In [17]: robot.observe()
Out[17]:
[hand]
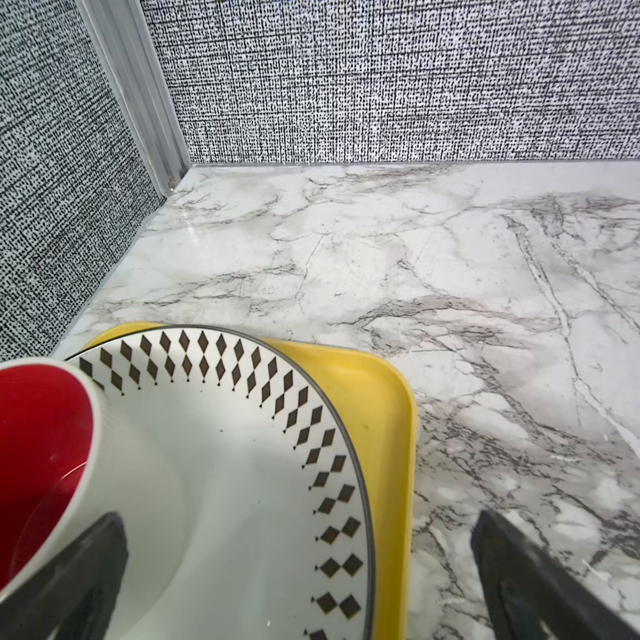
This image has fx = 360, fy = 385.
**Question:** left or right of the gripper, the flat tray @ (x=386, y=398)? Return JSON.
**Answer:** {"answer": "right"}

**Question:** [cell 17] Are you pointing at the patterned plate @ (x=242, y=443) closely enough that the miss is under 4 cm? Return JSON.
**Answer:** {"answer": false}

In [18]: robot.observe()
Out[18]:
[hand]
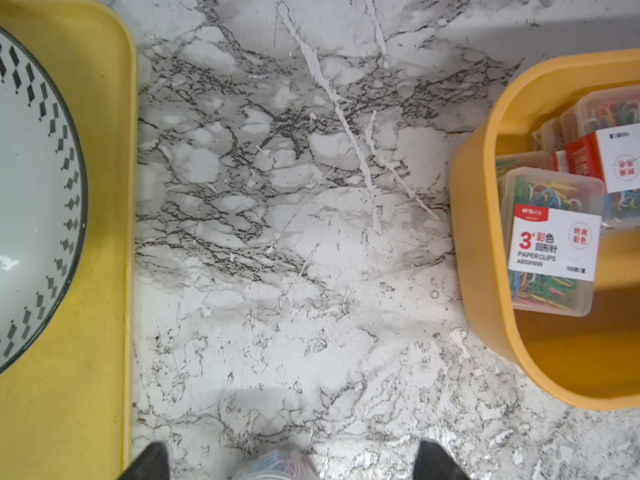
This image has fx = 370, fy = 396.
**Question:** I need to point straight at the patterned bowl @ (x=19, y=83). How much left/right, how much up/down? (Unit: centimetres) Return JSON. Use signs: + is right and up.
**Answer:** {"right_cm": -14.5, "up_cm": 7.2}

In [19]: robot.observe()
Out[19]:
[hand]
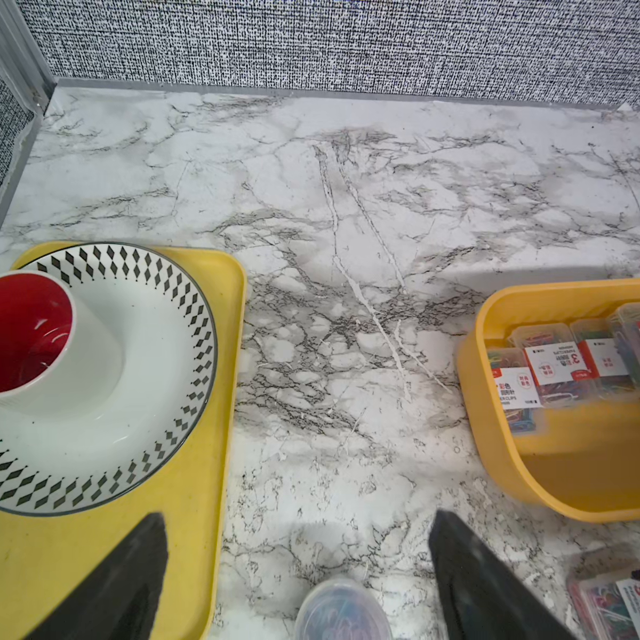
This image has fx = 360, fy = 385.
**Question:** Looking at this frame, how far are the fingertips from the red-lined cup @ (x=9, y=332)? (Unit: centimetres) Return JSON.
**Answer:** {"answer_cm": 26.4}

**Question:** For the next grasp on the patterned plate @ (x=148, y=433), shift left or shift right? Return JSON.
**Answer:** {"answer": "left"}

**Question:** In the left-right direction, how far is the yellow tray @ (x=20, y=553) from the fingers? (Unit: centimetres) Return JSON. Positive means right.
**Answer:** {"right_cm": -19.4}

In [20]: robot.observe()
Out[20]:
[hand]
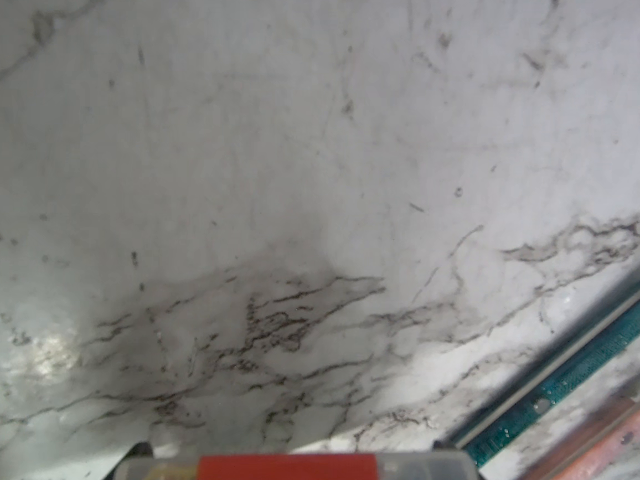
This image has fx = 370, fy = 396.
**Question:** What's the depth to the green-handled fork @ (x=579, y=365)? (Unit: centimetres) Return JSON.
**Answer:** {"answer_cm": 12.7}

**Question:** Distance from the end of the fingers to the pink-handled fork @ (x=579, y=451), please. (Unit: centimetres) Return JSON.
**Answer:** {"answer_cm": 13.4}

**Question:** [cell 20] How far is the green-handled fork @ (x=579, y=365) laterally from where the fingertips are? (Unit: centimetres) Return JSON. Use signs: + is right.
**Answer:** {"right_cm": 10.0}

